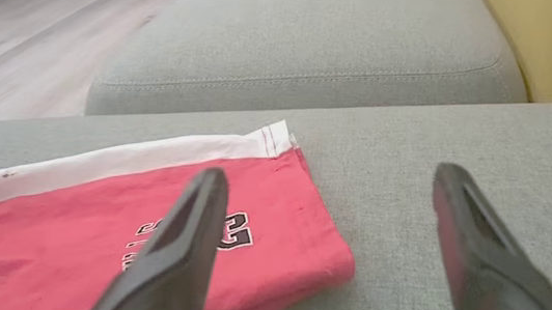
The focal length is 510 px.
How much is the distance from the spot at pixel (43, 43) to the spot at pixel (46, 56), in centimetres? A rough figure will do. Approx. 20 centimeters.
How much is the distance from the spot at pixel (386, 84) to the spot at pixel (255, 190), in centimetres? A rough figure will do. Approx. 33 centimeters.
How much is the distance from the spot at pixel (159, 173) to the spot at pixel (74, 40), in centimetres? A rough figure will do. Approx. 186 centimeters.
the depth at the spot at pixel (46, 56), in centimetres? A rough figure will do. Approx. 187 centimeters.
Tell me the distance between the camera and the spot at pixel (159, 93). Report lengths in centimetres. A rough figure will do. Approx. 63 centimeters.
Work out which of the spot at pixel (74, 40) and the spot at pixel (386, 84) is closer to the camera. The spot at pixel (386, 84).
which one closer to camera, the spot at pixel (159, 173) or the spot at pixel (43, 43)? The spot at pixel (159, 173).
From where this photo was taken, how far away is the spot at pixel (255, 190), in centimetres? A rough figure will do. Approx. 29 centimeters.
